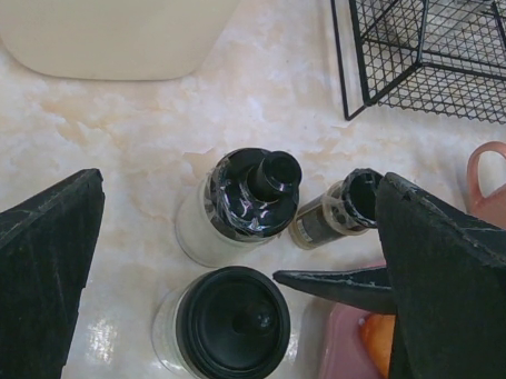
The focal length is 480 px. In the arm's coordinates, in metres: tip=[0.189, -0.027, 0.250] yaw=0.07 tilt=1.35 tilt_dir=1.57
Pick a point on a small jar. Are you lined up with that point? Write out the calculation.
Small jar: pixel (336, 217)
Going straight down, the gripper lands at: (138, 289)
Offset right in the image ≈ 0.124 m
Offset up in the image ≈ 0.042 m
Image right, in the arm's axes = (cos(yaw), sin(yaw)) = (cos(0.07), sin(0.07)) = (0.998, 0.070)
Image up, in the arm's axes = (-sin(yaw), cos(yaw)) = (-0.070, 0.998)
Move = offset right * image right + offset up * image up = 0.124 * (0.998, 0.070) + 0.042 * (-0.070, 0.998) = (0.121, 0.051) m
Target = tip + move = (0.189, -0.027) + (0.121, 0.051) = (0.310, 0.024) m
Distance to move = sqrt(0.121^2 + 0.051^2) = 0.131 m
Lined up (within 0.02 m)? 0.131 >= 0.02, so no
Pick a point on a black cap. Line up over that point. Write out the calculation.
Black cap: pixel (231, 322)
Going straight down, the gripper lands at: (138, 289)
Offset right in the image ≈ 0.039 m
Offset up in the image ≈ -0.030 m
Image right, in the arm's axes = (cos(yaw), sin(yaw)) = (cos(0.07), sin(0.07)) = (0.998, 0.070)
Image up, in the arm's axes = (-sin(yaw), cos(yaw)) = (-0.070, 0.998)
Move = offset right * image right + offset up * image up = 0.039 * (0.998, 0.070) + (-0.030) * (-0.070, 0.998) = (0.041, -0.027) m
Target = tip + move = (0.189, -0.027) + (0.041, -0.027) = (0.230, -0.054) m
Distance to move = sqrt(0.041^2 + (-0.027)^2) = 0.049 m
Lined up already (within 0.02 m)? 0.049 >= 0.02, so no
